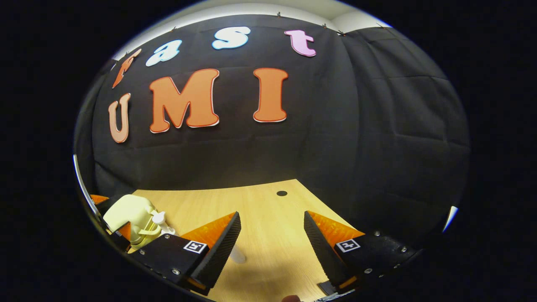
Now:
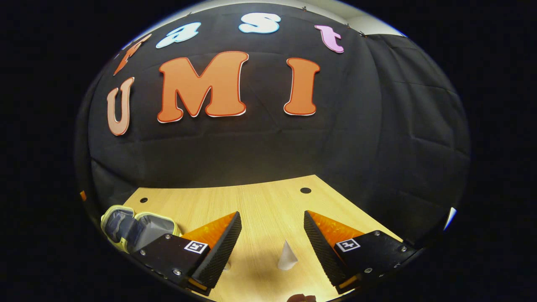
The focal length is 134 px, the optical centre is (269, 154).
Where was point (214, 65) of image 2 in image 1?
[191, 83]
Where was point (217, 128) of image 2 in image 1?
[197, 137]
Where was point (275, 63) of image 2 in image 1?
[245, 75]
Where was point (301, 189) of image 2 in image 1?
[277, 192]
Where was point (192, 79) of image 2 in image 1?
[175, 96]
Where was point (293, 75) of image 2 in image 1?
[260, 85]
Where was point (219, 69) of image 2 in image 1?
[195, 87]
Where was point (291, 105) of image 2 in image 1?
[260, 113]
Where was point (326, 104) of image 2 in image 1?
[299, 108]
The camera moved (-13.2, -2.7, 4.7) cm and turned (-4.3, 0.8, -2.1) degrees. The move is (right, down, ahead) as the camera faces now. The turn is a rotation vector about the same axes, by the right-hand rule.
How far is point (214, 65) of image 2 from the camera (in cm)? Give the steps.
In image 1: (191, 83)
Lens distortion: too large to triangulate
Estimated depth: about 36.8 cm
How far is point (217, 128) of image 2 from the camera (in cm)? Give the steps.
In image 1: (197, 137)
Lens distortion: too large to triangulate
Estimated depth: about 50.2 cm
